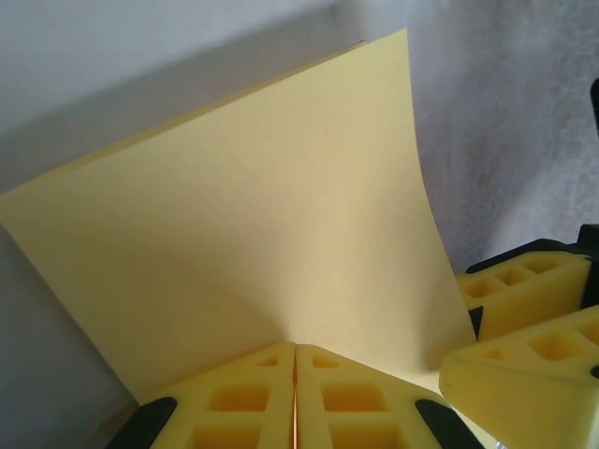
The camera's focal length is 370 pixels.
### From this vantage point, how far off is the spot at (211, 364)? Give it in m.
0.082 meters

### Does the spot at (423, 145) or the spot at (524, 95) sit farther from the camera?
the spot at (524, 95)

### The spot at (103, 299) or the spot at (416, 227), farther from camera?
the spot at (416, 227)

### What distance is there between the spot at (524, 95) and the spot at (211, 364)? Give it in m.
0.209 meters

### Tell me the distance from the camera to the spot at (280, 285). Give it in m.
0.090 meters

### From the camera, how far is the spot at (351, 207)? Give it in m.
0.100 meters

